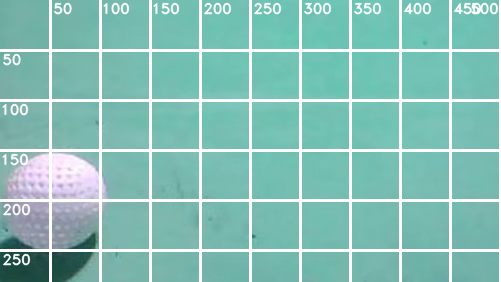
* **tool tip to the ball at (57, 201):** 20.7 cm.
